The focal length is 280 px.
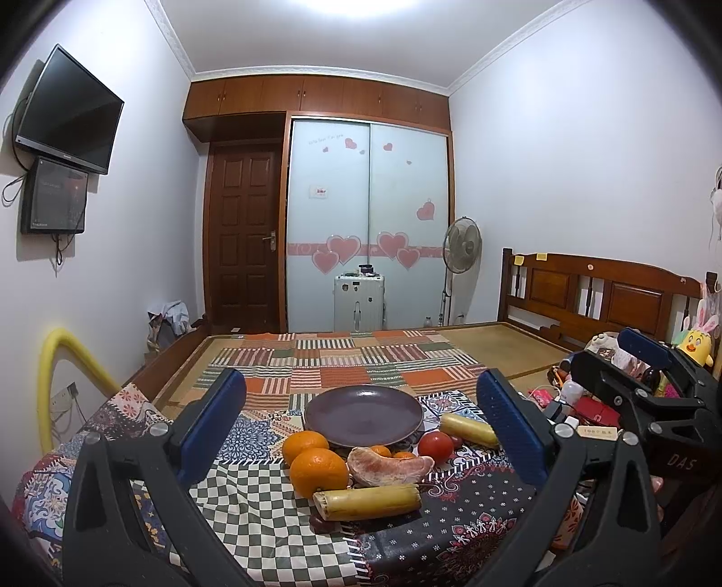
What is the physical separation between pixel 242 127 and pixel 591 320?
10.252 feet

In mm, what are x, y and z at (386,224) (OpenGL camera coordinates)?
(214, 578, -2346)

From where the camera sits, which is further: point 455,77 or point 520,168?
point 455,77

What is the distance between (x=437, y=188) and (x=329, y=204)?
1.003 meters

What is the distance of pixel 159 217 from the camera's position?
1.707m

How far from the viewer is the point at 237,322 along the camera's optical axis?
2.756 m

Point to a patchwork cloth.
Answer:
[253, 510]

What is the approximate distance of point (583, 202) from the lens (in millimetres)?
1063

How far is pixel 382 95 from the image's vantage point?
2.137 metres

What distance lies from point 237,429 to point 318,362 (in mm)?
743

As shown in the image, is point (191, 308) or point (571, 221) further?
point (191, 308)

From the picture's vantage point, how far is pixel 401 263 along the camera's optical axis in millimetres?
2413

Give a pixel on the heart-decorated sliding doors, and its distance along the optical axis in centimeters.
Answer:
[368,226], 232.3 centimeters

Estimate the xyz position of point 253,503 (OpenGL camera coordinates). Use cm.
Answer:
(-12.7, -24.9, -23.6)

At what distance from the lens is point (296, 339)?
141.0 centimetres

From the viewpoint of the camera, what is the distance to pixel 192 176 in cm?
230.8

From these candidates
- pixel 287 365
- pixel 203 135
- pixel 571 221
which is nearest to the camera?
pixel 287 365

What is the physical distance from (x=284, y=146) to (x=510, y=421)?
2438 mm

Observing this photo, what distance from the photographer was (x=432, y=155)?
2.335 meters
